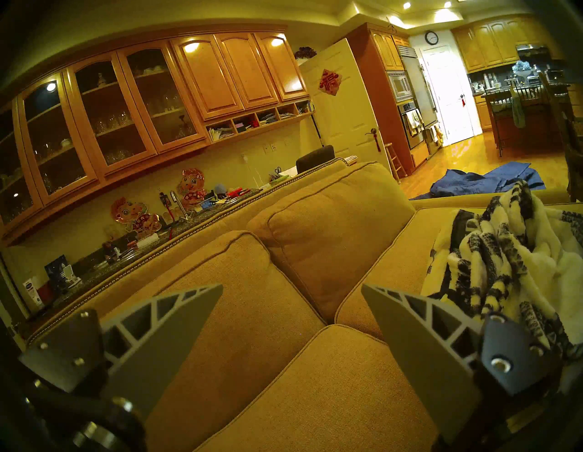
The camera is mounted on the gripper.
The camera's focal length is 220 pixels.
Pixel (300, 95) sits 7.7 ft from the camera.
From the lens, pixel (268, 56) is about 6.8 ft away.
Pixel (237, 197) and pixel (506, 165) sit about 9.7 ft from each other.
From the camera's viewpoint, the closer of pixel (237, 197) and pixel (134, 329) is pixel (134, 329).
